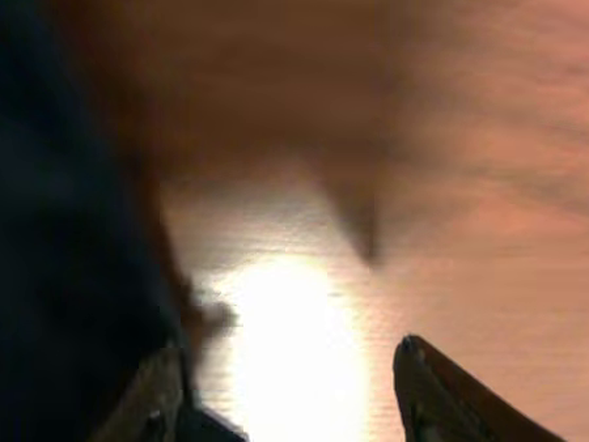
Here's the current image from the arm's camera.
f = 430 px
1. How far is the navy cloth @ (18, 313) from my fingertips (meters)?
0.065 meters.
